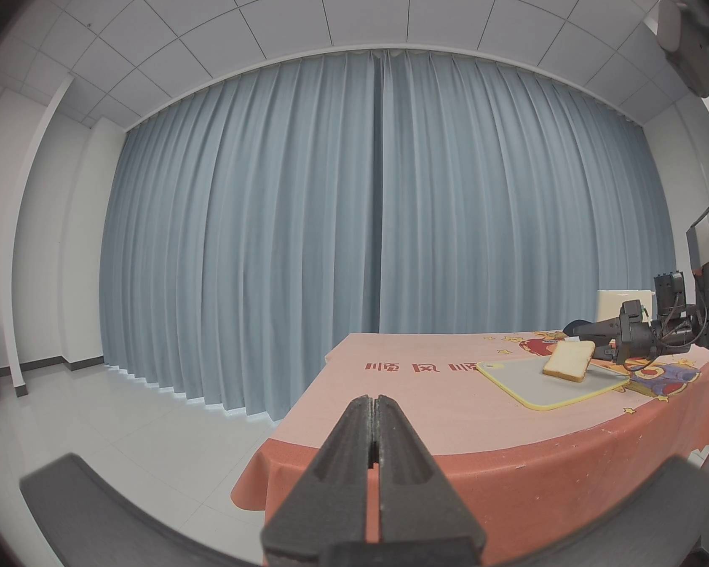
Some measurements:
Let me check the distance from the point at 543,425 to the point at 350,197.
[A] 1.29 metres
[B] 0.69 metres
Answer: A
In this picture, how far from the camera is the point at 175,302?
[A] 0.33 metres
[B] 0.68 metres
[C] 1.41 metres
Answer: C
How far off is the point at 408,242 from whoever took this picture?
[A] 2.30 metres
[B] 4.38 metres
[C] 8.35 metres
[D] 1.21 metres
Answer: D
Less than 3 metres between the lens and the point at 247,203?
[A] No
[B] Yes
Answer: B
